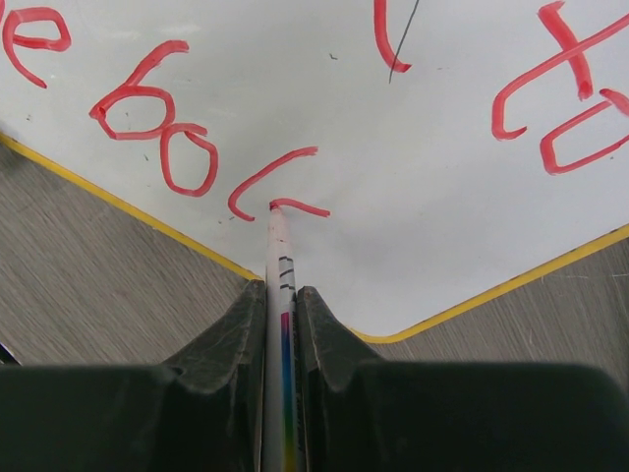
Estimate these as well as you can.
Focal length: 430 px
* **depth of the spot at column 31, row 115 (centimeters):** 16.8
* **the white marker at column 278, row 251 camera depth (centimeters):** 15.1
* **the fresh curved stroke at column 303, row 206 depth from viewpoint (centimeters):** 18.0
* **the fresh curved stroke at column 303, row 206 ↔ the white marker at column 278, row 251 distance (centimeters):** 3.4
